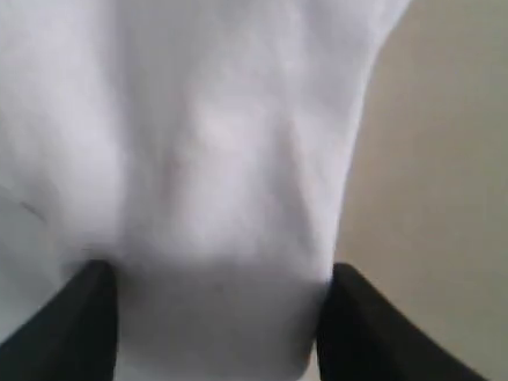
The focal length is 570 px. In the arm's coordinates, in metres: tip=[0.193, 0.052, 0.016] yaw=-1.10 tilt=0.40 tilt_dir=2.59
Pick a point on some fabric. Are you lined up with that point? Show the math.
Fabric: at (124, 80)
Spot straight below the gripper: (218, 302)
Offset right in the picture ≈ -0.021 m
Offset up in the picture ≈ 0.047 m
Picture right, in the arm's axes = (cos(yaw), sin(yaw)) = (cos(-1.10), sin(-1.10)) = (0.454, -0.891)
Picture up, in the arm's axes = (-sin(yaw), cos(yaw)) = (0.891, 0.454)
Move = offset right × picture right + offset up × picture up = -0.021 × (0.454, -0.891) + 0.047 × (0.891, 0.454) = (0.032, 0.040) m
Target = tip + move = (0.193, 0.052) + (0.032, 0.040) = (0.225, 0.092) m
Length of the move = √(0.032² + 0.040²) = 0.051 m
Lined up (within 0.02 m)? 0.051 ≥ 0.02, so no
